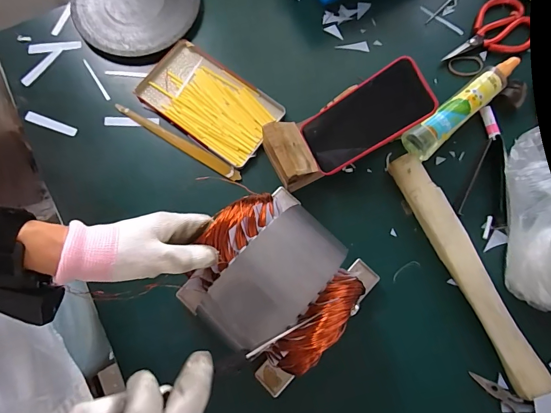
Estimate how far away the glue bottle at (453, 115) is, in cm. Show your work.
Opposite edges: (409, 152), (514, 56)
Physical size across the line of sight ≈ 20.7 cm
Size in the image = sqrt((514 - 409)^2 + (152 - 56)^2) = 142 px
Focal length ≈ 360 px
Depth = focal length * physical size / size in the image = 360 * 20.7 / 142 = 52.5 cm
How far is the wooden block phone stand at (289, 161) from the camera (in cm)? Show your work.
Opposite edges: (272, 122), (306, 185)
Physical size across the line of sight ≈ 9.8 cm
Size in the image = sqrt((306 - 272)^2 + (185 - 122)^2) = 72 px
Depth = focal length * physical size / size in the image = 360 * 9.8 / 72 = 49.0 cm
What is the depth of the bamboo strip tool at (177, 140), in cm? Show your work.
Opposite edges: (116, 104), (241, 179)
Physical size across the line of sight ≈ 21.3 cm
Size in the image = sqrt((241 - 116)^2 + (179 - 104)^2) = 146 px
Depth = focal length * physical size / size in the image = 360 * 21.3 / 146 = 52.5 cm
